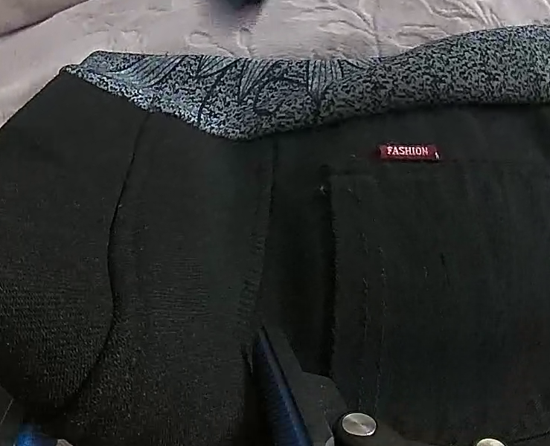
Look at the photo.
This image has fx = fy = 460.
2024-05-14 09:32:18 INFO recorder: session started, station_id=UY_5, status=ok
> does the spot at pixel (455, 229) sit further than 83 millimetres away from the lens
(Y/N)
Y
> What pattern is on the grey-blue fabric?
Dark speckles with leaf-like lines
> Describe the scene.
A dark garment with a pocket and a small label lies on a pale, soft-looking fabric surface. A patterned grey-blue fabric shows along its upper edge. Parts of a gripper with metal fasteners are visible at the bottom.
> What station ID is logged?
The logged station ID is UY_5.
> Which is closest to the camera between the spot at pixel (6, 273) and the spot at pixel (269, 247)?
spot at pixel (6, 273)
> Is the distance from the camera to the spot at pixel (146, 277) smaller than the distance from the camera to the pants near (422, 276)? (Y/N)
Y
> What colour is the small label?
Dark red
